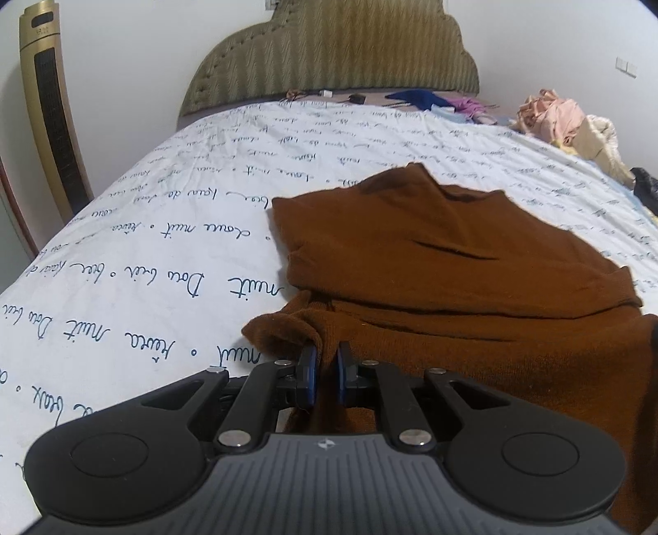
**Check the photo: how much farther is the spot at pixel (513, 150) than the spot at pixel (579, 373)?**
435 mm

**camera to the spot at pixel (85, 267) distance pls**
235 mm

**What is the distance between the spot at pixel (63, 212) and the spot at pixel (268, 293), measured point to point?**
879 mm

**ok so the spot at pixel (63, 212) and the spot at pixel (268, 293), which one is further away from the camera in this shot**
the spot at pixel (63, 212)

**Say the depth of the spot at pixel (82, 168).**
670 mm

**Judging from the image, how far is the spot at pixel (579, 373) from the spot at pixel (85, 267)?**
424 mm

**How far away from the viewer does the spot at pixel (195, 254) sit?**
268 mm

**How far would I have to move to get from the spot at pixel (82, 168) to the spot at pixel (195, 254) in a straight line?**
785 mm

